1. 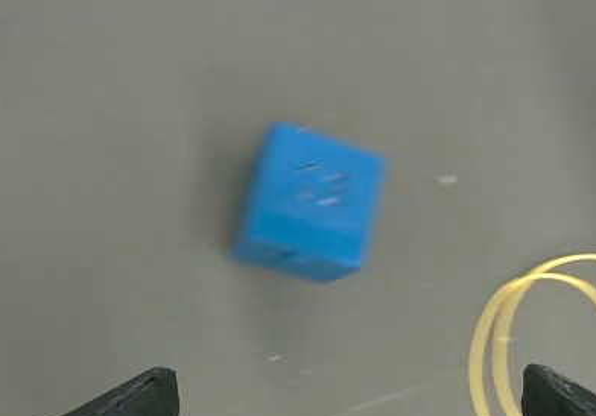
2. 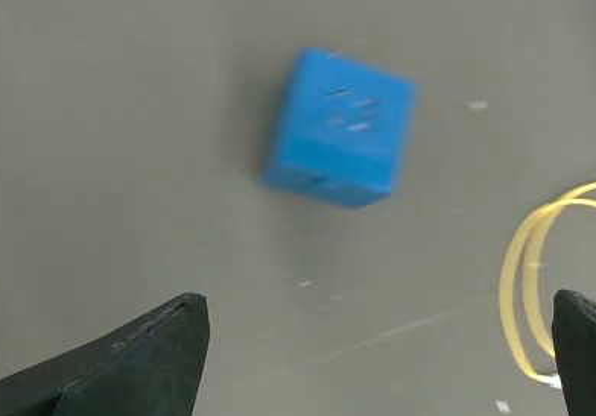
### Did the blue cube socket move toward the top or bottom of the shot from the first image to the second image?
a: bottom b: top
b: top

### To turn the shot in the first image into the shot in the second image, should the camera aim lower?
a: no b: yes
b: yes

